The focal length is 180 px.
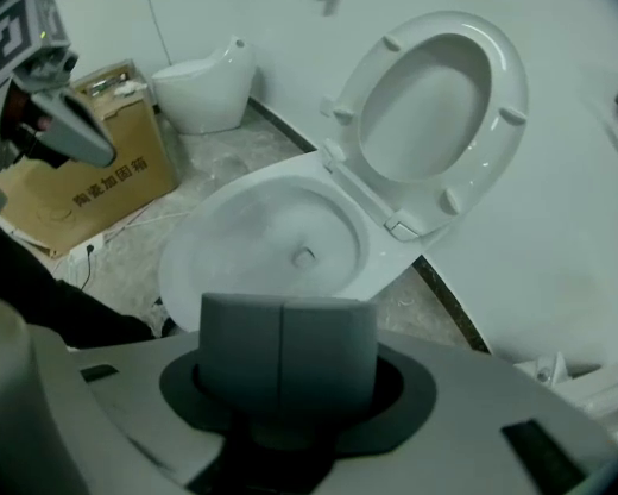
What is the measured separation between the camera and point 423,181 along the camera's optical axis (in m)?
0.281

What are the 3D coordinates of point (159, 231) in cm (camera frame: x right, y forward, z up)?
(-64.1, 63.2, 5.6)

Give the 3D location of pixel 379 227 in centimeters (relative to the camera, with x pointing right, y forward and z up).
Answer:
(15.8, 38.4, 4.2)

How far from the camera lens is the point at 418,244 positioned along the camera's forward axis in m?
0.381

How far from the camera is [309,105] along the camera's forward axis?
82.0 centimetres

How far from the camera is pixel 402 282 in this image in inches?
31.11

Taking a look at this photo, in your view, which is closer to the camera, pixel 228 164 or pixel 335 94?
pixel 335 94

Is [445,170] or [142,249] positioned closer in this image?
[445,170]

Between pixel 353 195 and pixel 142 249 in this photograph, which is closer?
pixel 353 195

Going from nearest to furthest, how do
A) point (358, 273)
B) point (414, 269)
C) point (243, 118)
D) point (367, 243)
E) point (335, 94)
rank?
point (358, 273) → point (367, 243) → point (335, 94) → point (414, 269) → point (243, 118)

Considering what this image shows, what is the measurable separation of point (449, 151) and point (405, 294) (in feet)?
2.190

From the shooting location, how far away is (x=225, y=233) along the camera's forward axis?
1.178 feet

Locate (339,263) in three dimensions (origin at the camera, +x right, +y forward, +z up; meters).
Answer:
(0.082, 0.483, -0.044)

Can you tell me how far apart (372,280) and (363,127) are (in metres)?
0.313

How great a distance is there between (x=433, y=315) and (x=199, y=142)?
1648 mm

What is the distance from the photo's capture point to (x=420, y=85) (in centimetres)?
24.2

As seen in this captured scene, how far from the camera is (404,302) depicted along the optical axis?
0.746 meters

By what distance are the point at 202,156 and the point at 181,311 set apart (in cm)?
100.6

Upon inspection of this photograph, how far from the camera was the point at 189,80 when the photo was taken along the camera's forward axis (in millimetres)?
603

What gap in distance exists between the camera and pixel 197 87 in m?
0.656

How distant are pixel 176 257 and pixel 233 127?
46.57 inches

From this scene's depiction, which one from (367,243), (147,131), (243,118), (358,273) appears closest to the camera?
(358,273)

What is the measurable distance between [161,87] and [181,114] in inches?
8.33
